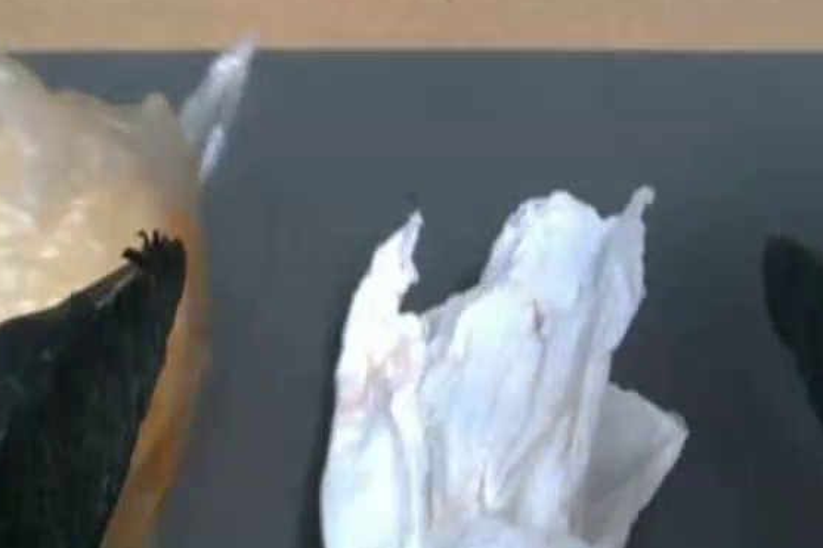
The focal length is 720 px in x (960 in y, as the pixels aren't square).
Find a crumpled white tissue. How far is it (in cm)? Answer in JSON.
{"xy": [485, 442], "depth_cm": 14.5}
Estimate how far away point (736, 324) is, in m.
0.20
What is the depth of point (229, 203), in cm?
21.1
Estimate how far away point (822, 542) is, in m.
0.17
